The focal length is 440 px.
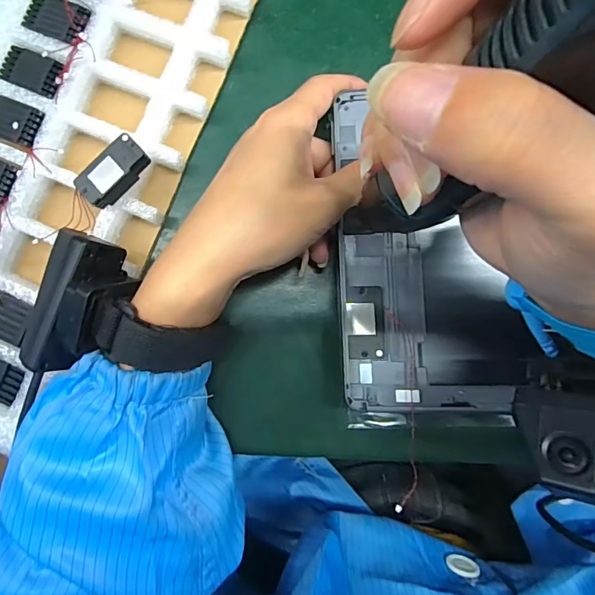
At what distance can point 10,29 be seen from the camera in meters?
0.227

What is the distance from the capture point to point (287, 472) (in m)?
0.416

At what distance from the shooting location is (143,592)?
21.0 centimetres

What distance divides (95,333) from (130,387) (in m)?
0.031

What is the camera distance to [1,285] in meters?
0.230

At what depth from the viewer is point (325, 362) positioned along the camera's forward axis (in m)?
0.264

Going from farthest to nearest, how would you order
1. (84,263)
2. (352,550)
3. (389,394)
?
1. (352,550)
2. (389,394)
3. (84,263)

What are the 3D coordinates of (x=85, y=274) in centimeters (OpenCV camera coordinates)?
(-10.2, -1.2, 19.9)

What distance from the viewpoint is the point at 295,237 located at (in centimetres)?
19.8

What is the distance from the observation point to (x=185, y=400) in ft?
0.722

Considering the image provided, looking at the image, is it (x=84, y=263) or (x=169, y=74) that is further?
(x=169, y=74)

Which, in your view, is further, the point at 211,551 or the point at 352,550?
the point at 352,550

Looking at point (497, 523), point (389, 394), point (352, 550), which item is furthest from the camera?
point (497, 523)

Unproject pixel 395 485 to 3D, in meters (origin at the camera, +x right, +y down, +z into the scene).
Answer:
(0.076, 0.152, 0.412)

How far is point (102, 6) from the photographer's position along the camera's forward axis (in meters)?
0.229

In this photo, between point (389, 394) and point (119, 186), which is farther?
point (389, 394)

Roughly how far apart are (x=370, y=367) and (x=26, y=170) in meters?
0.218

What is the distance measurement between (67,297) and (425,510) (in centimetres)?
33.6

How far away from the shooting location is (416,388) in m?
0.244

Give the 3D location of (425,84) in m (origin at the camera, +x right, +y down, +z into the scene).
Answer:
(0.025, -0.044, 0.091)

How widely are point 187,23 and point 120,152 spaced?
0.290ft

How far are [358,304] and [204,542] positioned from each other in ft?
0.444

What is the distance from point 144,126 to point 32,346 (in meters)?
0.134
